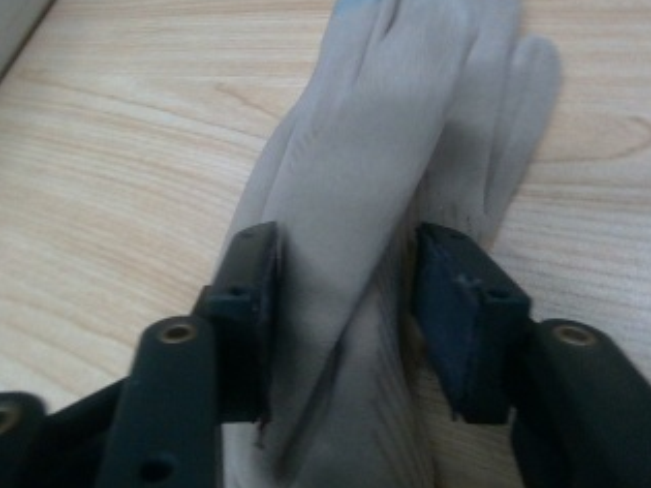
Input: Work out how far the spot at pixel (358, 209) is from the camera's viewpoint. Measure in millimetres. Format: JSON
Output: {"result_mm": 100}
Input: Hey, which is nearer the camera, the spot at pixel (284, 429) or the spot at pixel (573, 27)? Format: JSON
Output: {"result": "spot at pixel (284, 429)"}
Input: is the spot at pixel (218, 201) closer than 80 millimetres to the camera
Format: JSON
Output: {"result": false}
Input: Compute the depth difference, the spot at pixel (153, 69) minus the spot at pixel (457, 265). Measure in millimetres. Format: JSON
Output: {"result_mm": 102}
